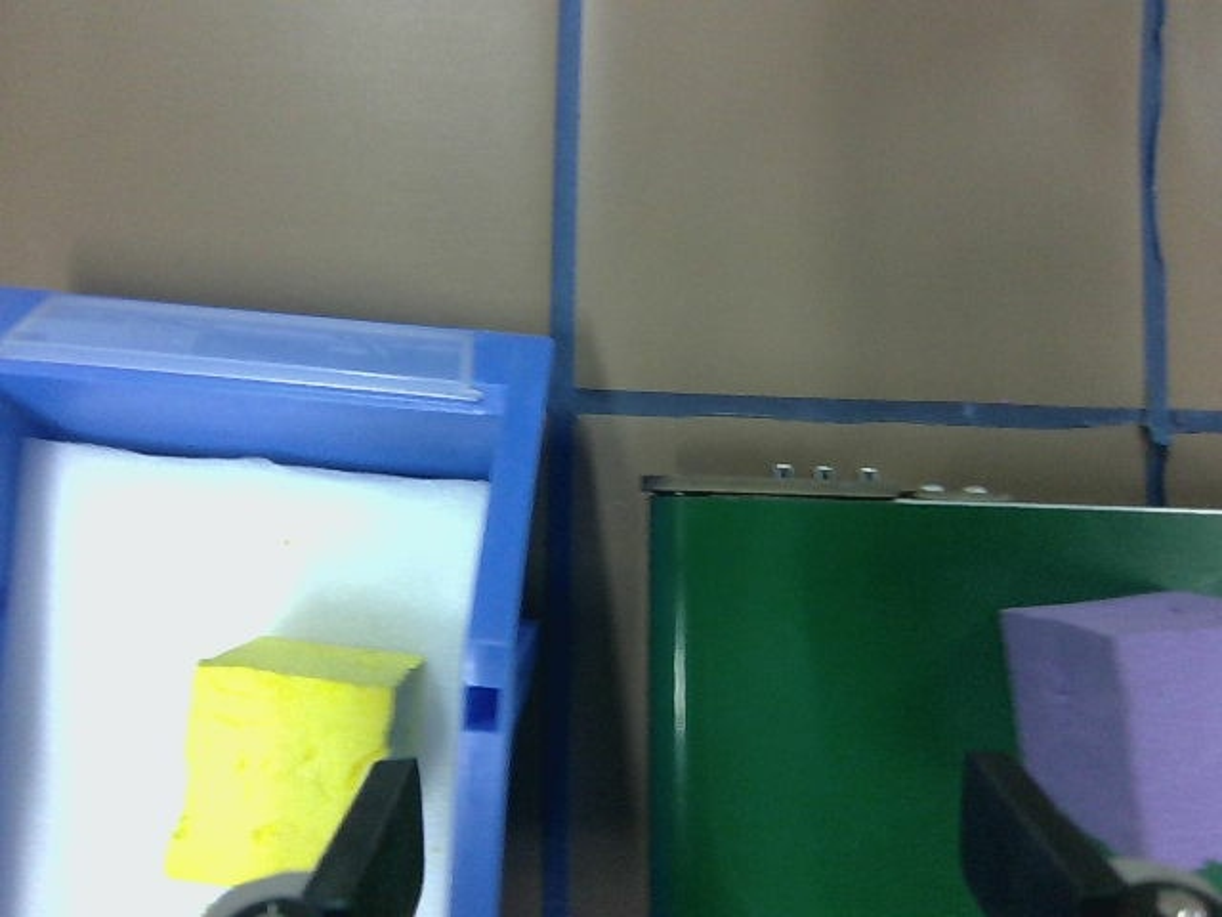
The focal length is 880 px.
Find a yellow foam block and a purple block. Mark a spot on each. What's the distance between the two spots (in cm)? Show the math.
Yellow foam block: at (291, 725), depth ≈ 24.9 cm
Purple block: at (1117, 677), depth ≈ 24.4 cm
Offset across the image ≈ 23.1 cm
Depth offset = 24.9 − 24.4 = 0.5 cm
Distance = √(offset across the image² + depth offset²) = √(23.1² + 0.5²) = 23.1 cm
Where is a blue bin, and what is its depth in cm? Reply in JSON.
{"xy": [146, 377], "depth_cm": 27.8}
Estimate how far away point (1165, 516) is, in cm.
28.5
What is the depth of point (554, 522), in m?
0.35
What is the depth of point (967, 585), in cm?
28.2
